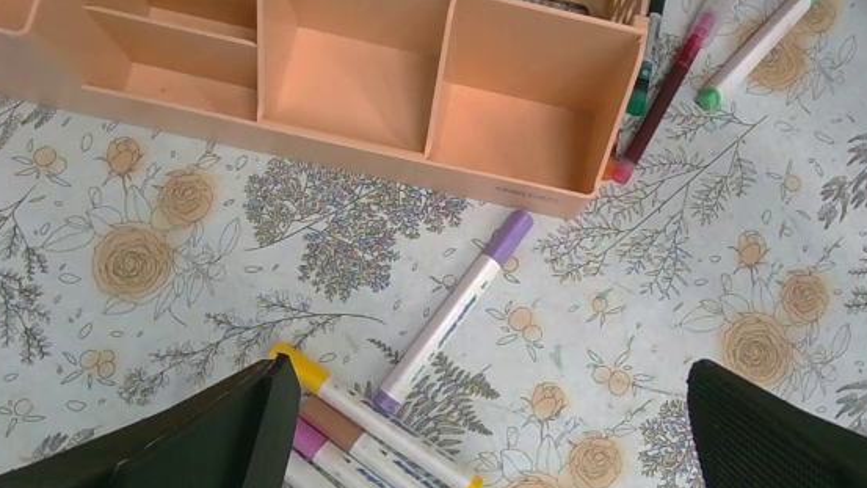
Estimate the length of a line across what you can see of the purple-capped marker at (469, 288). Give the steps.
Physical size ~ 12.3 cm
Edge pixels: (379, 408), (527, 213)
Size in pixels = sqrt((527 - 379)**2 + (408 - 213)**2) = 245 px
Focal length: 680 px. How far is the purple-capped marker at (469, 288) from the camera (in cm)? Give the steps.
Depth = focal length * physical size / size in pixels = 680 * 12.3 / 245 = 34.1 cm
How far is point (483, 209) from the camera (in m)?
0.358
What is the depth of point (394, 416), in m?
0.336
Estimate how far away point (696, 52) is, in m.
0.376
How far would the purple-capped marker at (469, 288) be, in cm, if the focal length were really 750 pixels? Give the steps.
Depth = focal length * physical size / size in pixels = 750 * 12.3 / 245 = 37.7 cm
